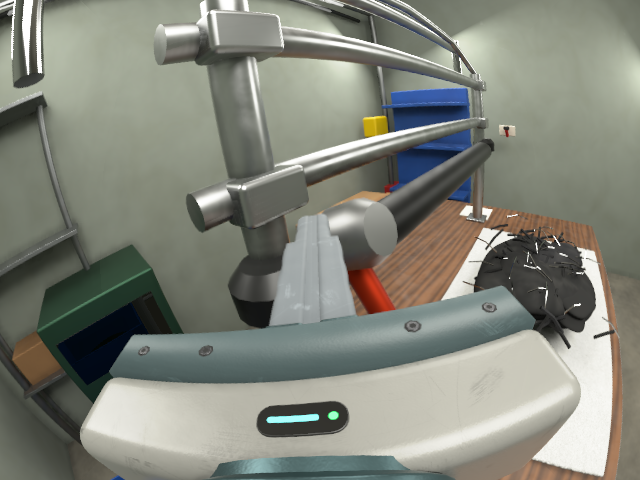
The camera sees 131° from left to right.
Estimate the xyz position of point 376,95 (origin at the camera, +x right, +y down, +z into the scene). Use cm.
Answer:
(56.2, -143.7, 250.2)

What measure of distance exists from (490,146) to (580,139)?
135.5 cm

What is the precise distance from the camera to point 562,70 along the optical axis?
1.301 metres

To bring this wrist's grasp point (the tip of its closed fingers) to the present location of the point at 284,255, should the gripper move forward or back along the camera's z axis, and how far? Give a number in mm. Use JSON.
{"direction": "back", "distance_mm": 60}

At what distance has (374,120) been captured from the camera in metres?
2.242

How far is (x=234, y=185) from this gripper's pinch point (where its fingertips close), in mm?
111

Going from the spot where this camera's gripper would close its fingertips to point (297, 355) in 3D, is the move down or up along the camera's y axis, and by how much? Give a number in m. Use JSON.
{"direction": "down", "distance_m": 0.037}

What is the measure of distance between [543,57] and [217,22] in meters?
2.506

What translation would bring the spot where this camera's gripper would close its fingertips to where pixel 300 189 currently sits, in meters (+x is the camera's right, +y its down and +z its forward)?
(-0.018, -0.050, 0.104)

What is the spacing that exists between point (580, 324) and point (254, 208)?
74.2cm

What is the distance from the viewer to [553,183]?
1750 millimetres

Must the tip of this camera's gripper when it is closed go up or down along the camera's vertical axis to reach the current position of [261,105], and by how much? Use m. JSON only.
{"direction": "up", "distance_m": 0.137}

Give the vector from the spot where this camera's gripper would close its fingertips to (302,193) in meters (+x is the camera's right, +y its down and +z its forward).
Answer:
(-0.016, -0.046, 0.108)

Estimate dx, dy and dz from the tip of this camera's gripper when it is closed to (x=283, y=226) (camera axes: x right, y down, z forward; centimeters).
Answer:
(-4.0, -0.9, 12.3)

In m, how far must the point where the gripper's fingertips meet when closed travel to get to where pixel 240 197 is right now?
0.098

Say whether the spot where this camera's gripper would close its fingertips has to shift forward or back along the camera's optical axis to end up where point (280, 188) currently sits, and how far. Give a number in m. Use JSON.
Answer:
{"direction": "forward", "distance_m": 0.083}

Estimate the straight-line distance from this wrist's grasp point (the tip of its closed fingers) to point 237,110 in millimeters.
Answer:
156

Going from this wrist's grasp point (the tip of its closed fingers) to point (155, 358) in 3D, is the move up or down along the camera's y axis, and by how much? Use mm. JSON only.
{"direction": "down", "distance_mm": 43}

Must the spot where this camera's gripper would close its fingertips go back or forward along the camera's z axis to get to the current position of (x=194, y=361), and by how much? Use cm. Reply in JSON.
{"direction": "back", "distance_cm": 14.0}

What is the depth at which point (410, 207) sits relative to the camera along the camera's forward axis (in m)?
0.511
